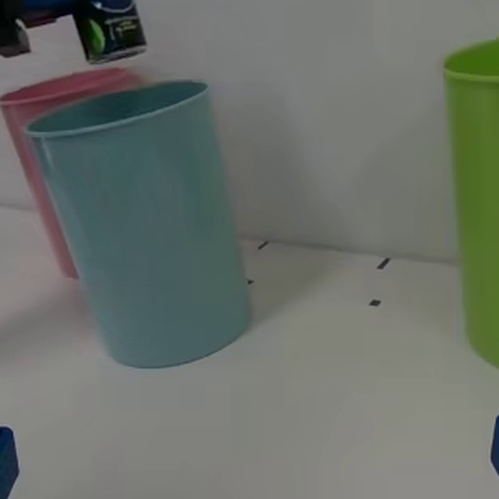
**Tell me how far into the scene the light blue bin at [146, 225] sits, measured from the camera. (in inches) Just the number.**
20

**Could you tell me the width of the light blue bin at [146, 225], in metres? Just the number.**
0.14

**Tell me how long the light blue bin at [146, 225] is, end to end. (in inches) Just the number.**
10

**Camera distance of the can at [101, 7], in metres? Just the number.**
0.45

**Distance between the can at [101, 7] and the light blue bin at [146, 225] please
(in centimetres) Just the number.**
16

